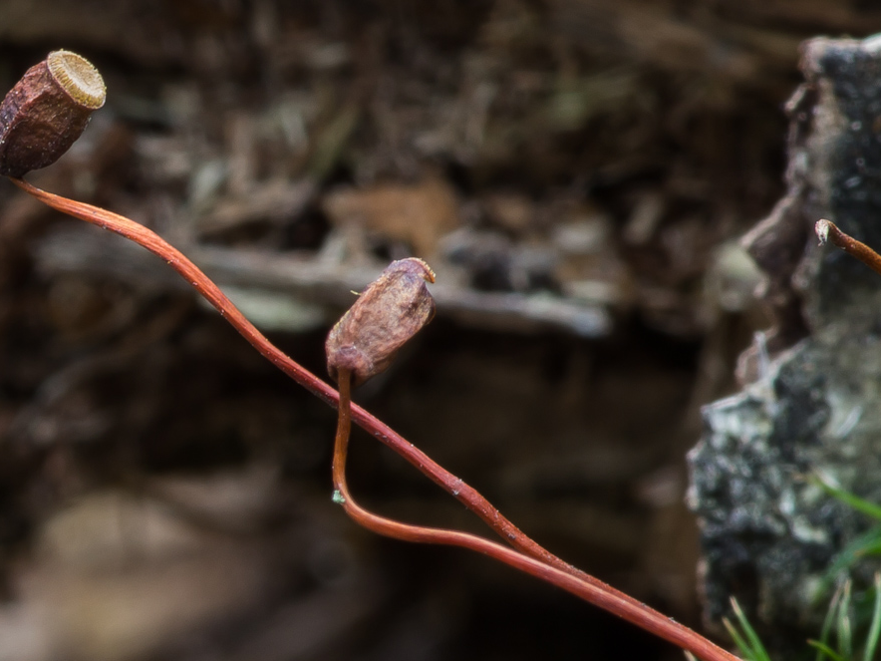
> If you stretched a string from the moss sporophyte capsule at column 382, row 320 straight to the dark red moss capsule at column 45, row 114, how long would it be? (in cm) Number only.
1.2
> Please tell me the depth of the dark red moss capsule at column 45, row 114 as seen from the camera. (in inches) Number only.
1.7
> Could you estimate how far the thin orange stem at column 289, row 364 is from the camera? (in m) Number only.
0.044
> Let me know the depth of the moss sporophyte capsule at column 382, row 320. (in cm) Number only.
4.3
